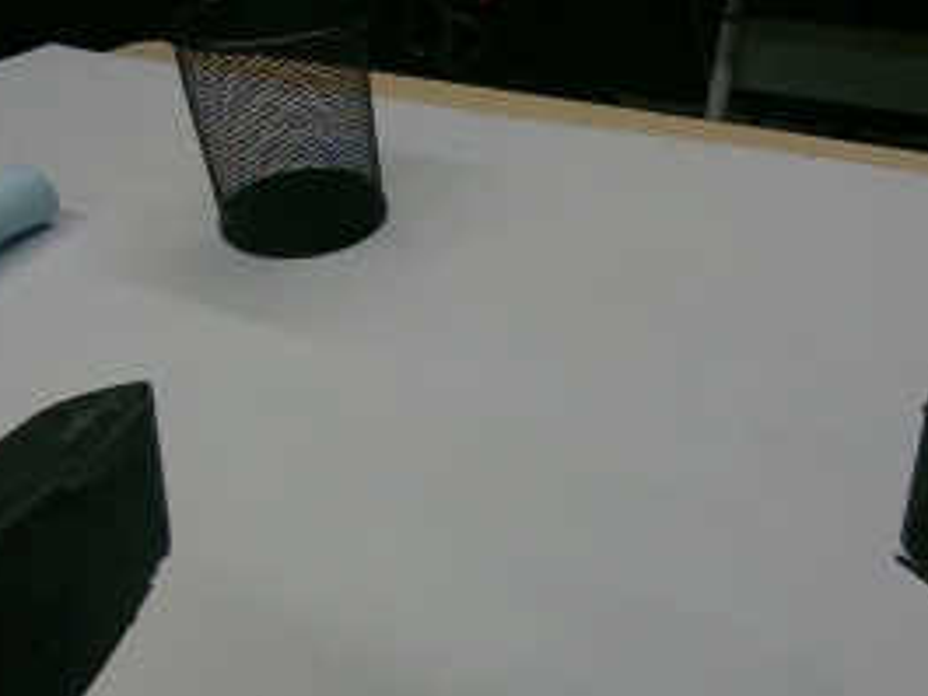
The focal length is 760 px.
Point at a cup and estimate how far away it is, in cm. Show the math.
Location: (271, 180)
Edges: (197, 130), (371, 112)
Size in the image = sqrt((371 - 197)^2 + (130 - 112)^2) = 175 px
Physical size: about 7.5 cm
Distance = focal length * physical size / size in the image = 760 * 7.5 / 175 = 32.6 cm
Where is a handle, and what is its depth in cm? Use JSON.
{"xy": [8, 204], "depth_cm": 35.8}
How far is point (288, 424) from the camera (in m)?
0.265
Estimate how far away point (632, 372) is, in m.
0.283
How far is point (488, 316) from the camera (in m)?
0.313
